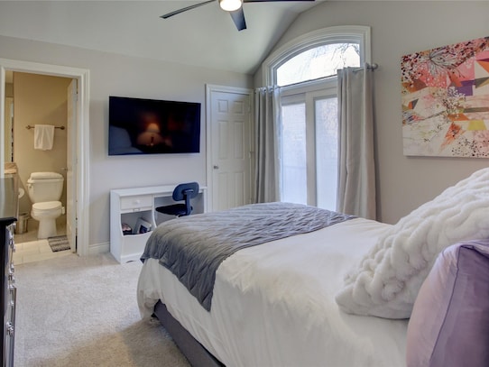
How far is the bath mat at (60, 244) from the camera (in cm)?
408.4
